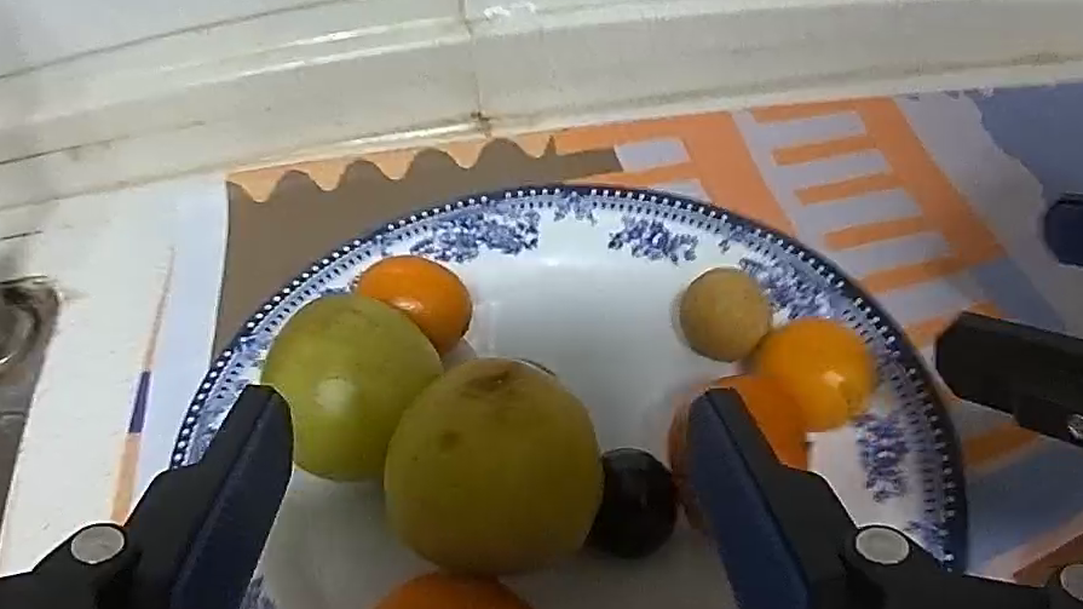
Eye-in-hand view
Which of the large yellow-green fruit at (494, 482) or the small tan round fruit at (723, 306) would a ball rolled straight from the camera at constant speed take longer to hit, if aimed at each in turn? the small tan round fruit
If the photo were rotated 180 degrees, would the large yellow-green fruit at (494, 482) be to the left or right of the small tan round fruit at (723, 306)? right
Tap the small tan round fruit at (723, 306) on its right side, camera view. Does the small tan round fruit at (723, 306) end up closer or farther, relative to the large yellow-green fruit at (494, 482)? closer
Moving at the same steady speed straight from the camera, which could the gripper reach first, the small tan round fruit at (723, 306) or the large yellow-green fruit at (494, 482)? the large yellow-green fruit
